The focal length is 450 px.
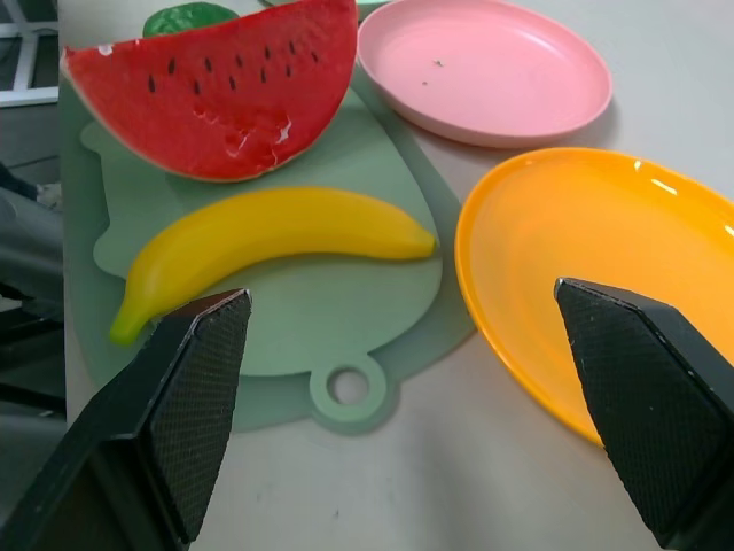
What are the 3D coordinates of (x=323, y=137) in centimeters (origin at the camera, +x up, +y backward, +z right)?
(9.0, -29.8, -2.5)

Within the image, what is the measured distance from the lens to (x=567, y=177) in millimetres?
286

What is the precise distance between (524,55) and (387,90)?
0.15 m

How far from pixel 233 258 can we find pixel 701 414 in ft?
0.61

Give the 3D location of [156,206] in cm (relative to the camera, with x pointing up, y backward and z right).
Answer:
(3.8, -24.9, -11.3)

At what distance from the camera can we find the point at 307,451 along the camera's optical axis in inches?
7.26

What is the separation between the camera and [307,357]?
20.6cm

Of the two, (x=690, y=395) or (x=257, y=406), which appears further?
(x=257, y=406)

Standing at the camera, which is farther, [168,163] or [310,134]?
[310,134]

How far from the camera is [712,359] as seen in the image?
0.212ft

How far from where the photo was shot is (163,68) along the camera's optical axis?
0.21 meters

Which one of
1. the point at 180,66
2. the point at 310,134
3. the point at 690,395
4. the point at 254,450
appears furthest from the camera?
the point at 310,134

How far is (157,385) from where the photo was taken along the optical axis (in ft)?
0.20

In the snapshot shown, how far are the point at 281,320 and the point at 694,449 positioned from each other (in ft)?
0.58

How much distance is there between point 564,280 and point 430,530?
12.2 cm

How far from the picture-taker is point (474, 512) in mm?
176

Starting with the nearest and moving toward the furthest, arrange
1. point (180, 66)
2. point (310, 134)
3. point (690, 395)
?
point (690, 395) → point (180, 66) → point (310, 134)

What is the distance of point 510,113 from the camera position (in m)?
0.33

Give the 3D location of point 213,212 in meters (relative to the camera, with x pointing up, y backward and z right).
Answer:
(0.029, -0.212, -0.069)

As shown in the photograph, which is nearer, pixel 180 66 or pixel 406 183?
pixel 180 66

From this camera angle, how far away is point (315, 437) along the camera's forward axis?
18.8 centimetres

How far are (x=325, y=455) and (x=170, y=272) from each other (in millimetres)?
102
